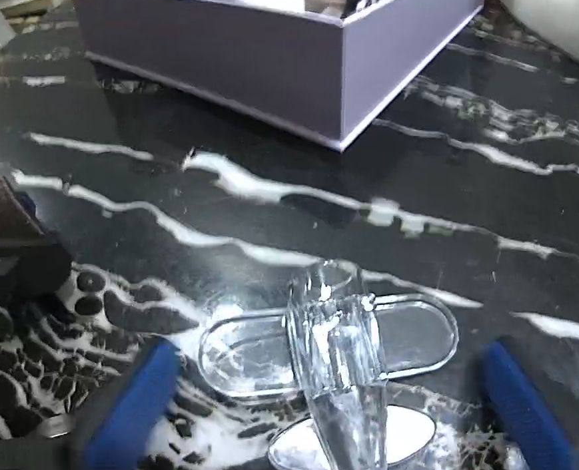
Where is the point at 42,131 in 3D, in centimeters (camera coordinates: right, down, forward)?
(-15.0, -6.0, 20.9)

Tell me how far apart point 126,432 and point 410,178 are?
5.35 inches

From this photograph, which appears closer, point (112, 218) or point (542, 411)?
point (542, 411)

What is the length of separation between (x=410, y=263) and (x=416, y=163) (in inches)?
2.00

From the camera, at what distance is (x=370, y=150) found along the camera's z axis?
0.172m

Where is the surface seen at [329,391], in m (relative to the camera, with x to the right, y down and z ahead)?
(0.010, 0.042, 0.103)

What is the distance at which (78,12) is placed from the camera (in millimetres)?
229

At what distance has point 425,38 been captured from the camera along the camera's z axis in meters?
0.197

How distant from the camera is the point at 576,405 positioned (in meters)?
0.068

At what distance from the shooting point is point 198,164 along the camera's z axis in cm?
17.6

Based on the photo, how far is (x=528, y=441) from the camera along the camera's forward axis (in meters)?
0.074

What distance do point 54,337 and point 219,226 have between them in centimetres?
7.7

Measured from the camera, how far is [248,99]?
0.617 feet

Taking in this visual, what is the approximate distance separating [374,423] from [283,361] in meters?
0.034

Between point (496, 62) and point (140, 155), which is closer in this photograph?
point (140, 155)

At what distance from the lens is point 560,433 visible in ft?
0.202

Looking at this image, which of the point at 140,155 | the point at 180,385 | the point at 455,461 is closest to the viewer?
the point at 455,461

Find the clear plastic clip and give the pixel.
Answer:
[334,368]
